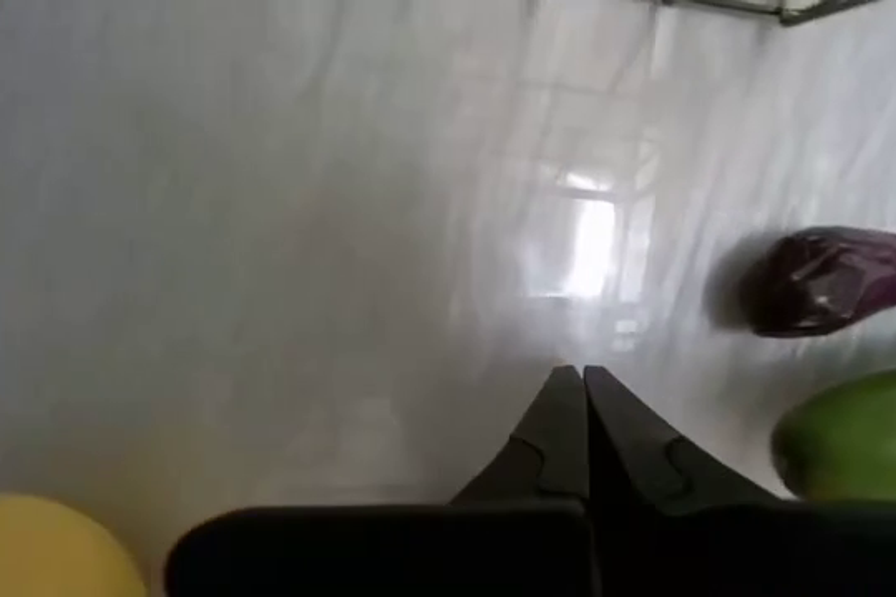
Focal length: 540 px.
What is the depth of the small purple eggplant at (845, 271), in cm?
11.8
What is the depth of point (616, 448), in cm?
7.2
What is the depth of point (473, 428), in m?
0.127
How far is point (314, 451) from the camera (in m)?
0.123
